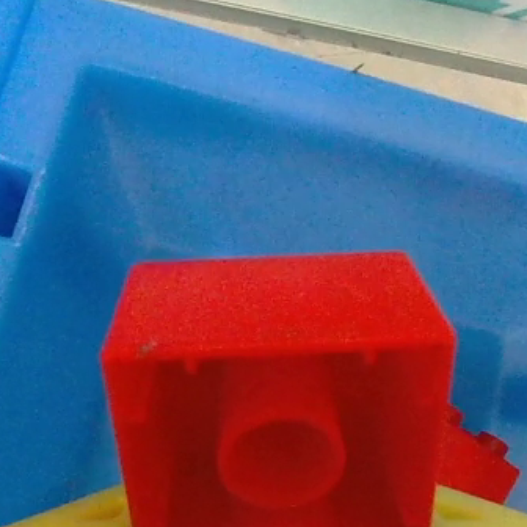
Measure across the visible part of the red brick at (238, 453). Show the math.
Real span ≈ 3.2 cm
Opposite edges: (119, 453), (439, 453)
Apparent span = 439 − 119 = 320 px
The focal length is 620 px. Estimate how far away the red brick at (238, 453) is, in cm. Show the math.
Distance = focal length × real span ÷ apparent span = 620 × 3.2 ÷ 320 = 6.2 cm
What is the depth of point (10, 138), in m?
0.094
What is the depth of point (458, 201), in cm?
11.6
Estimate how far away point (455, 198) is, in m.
0.115
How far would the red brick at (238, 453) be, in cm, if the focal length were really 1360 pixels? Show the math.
Distance = focal length × real span ÷ apparent span = 1360 × 3.2 ÷ 320 = 13.6 cm
